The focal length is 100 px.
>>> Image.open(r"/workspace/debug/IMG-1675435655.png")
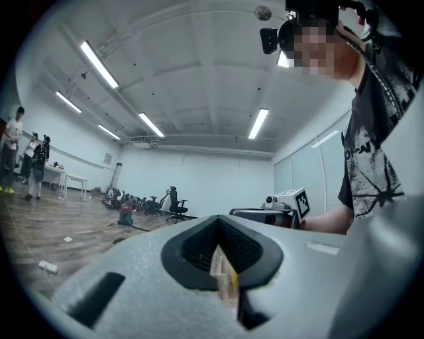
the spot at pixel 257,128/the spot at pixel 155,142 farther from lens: The spot at pixel 155,142
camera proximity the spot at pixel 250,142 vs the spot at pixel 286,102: The spot at pixel 286,102
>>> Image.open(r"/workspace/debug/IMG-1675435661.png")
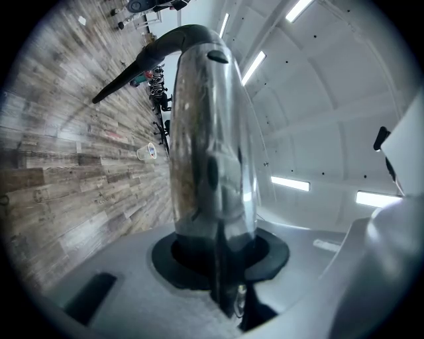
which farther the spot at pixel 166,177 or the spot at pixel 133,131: The spot at pixel 166,177
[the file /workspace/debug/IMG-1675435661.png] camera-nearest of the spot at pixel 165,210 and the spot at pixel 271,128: The spot at pixel 165,210
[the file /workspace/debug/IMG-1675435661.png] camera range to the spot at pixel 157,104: 2.79 m
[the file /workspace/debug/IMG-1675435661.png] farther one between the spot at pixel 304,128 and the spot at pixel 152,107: The spot at pixel 152,107
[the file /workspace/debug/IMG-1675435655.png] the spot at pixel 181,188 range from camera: 3.97 m
